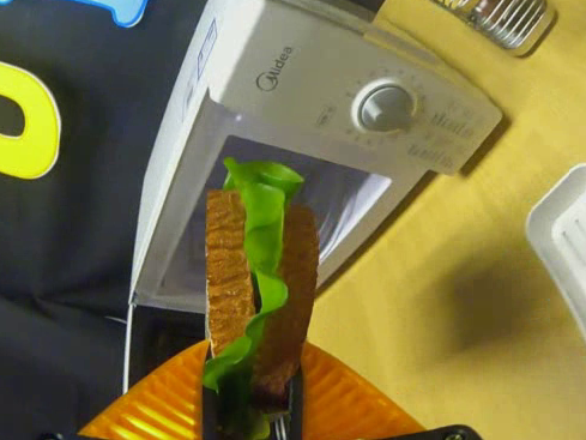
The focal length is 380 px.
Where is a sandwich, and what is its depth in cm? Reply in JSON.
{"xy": [261, 373], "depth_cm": 10.6}
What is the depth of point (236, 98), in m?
0.230
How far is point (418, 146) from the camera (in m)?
0.281
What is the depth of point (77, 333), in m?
0.781
